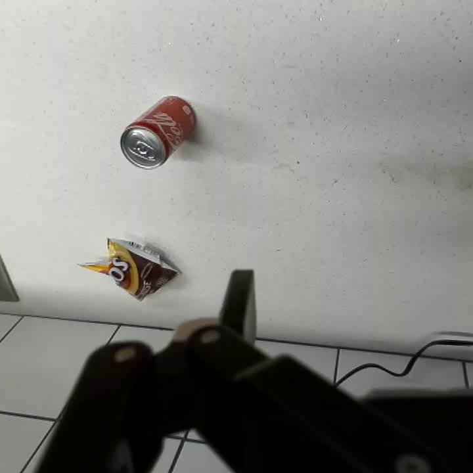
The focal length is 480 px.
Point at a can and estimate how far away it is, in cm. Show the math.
Location: (161, 127)
Opposite edges: (141, 115), (175, 149)
Size in the image = √((175 - 141)² + (149 - 115)²) = 48 px
Physical size ≈ 5.2 cm
Distance from the camera = focal length · physical size / size in the image = 480 · 5.2 / 48 = 52.0 cm
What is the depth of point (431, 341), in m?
0.768
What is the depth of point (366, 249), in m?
0.696
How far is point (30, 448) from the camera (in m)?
0.680
